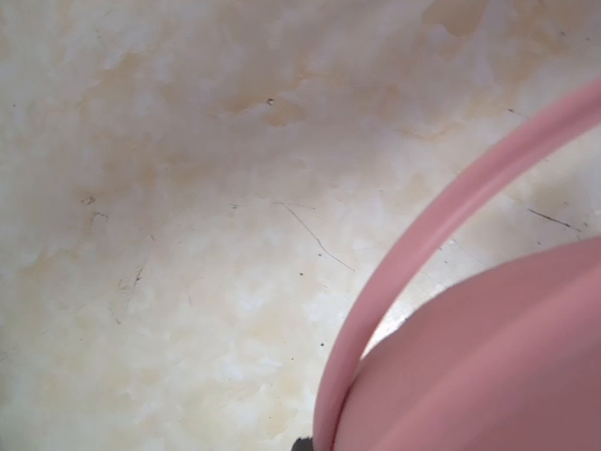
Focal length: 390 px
Question: depth from camera for the surface at (457,85)
Measure in cm. Number only.
Answer: 22.0

Question: depth from camera for the surface at (70,260)
Measure in cm. Number only.
Answer: 28.6

Question: depth from camera for the surface at (372,44)
Measure in cm. Number only.
Answer: 22.5

Question: depth from camera for the surface at (31,152)
Measure in cm. Number only.
Answer: 27.8

Question: depth from camera for the surface at (199,269)
Measure in cm. Number only.
Answer: 26.9

Question: depth from camera for the surface at (91,88)
Measure in cm. Number only.
Answer: 26.2

Question: Estimate, in the real 3D scene, the distance from the surface at (91,88) to the surface at (31,152). Measure in cm. Number only.
Answer: 6.2

